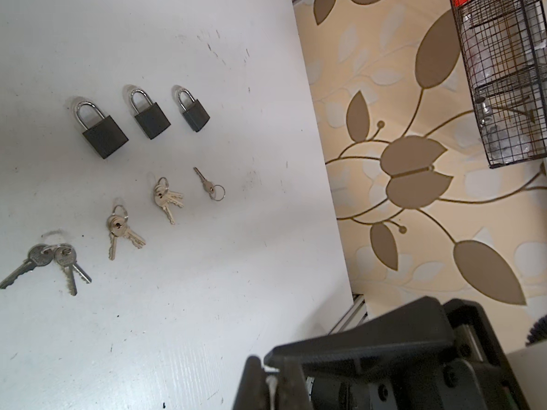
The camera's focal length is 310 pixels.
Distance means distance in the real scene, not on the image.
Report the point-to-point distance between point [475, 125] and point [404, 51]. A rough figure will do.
21 centimeters
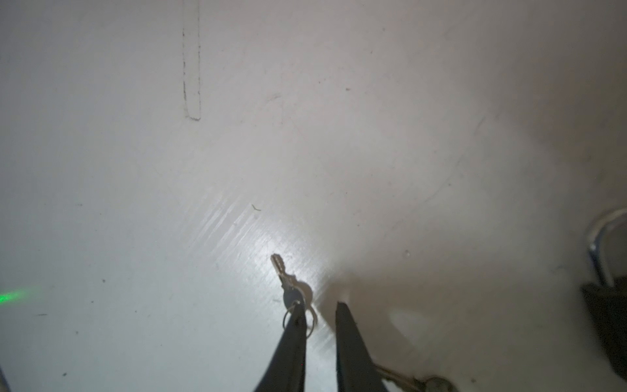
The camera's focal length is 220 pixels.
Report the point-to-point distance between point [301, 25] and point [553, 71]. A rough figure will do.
11 centimeters
